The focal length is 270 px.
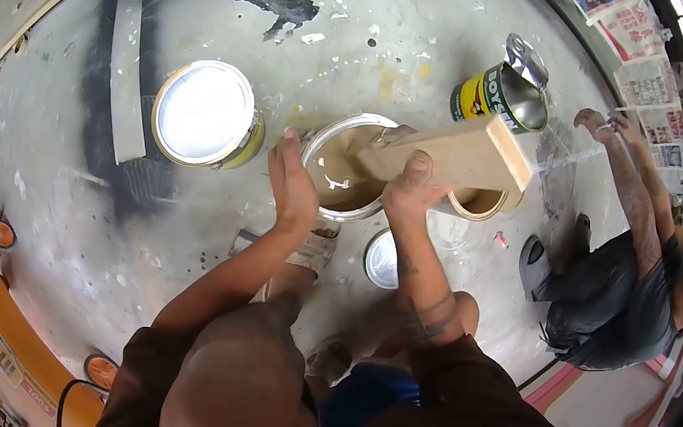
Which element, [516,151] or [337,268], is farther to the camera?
[337,268]

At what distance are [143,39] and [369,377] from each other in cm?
93.5

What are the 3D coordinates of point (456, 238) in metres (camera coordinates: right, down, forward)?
(0.307, 0.070, 0.670)

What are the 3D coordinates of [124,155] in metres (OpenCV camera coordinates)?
(-0.515, -0.131, 0.476)

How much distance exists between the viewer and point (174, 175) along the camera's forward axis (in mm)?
515

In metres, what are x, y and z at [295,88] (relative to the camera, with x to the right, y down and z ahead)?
(-0.099, -0.273, 0.540)

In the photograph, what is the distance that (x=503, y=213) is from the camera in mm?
680

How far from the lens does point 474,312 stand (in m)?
0.517

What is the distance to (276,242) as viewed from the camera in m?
0.324

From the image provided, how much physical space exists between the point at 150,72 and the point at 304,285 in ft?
2.030

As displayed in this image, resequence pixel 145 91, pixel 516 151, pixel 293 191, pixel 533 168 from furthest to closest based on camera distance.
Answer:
pixel 533 168 > pixel 145 91 > pixel 293 191 > pixel 516 151

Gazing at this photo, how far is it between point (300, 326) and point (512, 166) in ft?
2.014

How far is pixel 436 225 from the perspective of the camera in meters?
0.651

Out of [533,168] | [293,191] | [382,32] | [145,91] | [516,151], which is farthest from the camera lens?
[533,168]

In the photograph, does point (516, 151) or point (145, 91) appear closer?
point (516, 151)

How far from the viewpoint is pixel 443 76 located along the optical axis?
0.602 m

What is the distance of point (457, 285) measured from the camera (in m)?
0.687

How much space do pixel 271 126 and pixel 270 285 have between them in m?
0.345

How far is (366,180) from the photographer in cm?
45.5

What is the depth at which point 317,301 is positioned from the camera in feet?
2.076

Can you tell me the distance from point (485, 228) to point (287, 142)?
2.028ft

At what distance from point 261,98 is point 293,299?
42.4 cm

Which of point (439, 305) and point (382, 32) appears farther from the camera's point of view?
point (382, 32)
